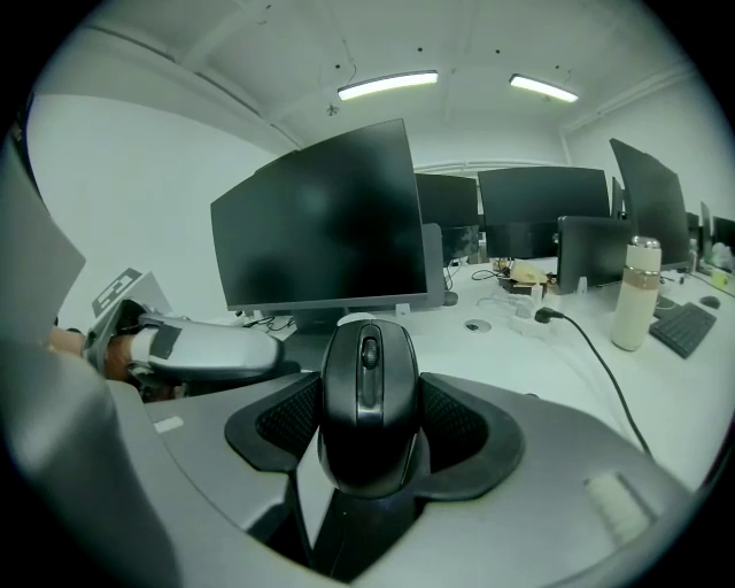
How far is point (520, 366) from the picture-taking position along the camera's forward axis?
0.221 metres

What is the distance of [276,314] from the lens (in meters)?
0.634

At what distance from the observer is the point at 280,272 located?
33.7 centimetres

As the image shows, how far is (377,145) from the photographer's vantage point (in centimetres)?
23.5

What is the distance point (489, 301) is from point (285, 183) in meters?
0.621

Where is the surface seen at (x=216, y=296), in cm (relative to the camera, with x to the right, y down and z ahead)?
(-131.5, 5.8, 121.3)

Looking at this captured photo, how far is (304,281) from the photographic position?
327 millimetres

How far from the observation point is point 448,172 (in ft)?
7.956

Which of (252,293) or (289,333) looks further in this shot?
(289,333)

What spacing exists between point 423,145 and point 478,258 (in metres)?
2.652

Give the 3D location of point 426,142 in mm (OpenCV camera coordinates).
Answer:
(971, -2479, 2317)

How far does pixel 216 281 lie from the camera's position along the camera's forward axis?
1.226m

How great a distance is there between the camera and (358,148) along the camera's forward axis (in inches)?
9.56

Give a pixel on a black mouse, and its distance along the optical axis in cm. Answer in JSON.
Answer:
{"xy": [368, 402], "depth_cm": 8.6}

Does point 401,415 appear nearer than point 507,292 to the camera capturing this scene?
Yes

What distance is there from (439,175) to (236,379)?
0.832 meters

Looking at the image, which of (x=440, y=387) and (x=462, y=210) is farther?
(x=462, y=210)

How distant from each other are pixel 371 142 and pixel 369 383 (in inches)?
13.01
